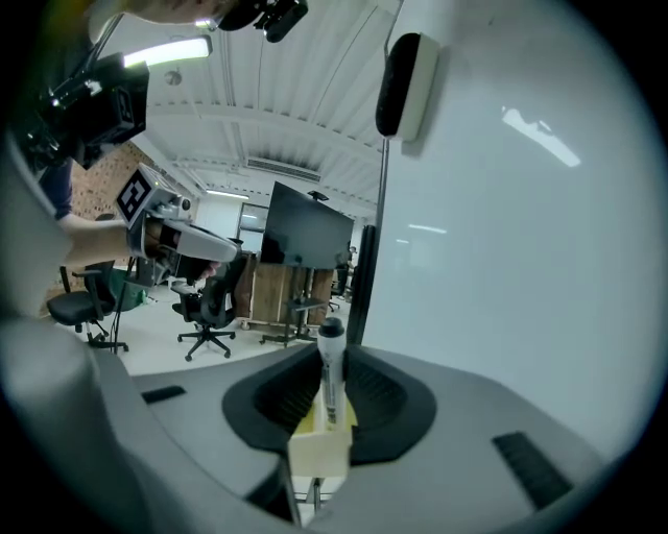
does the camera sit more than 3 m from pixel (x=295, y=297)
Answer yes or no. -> no
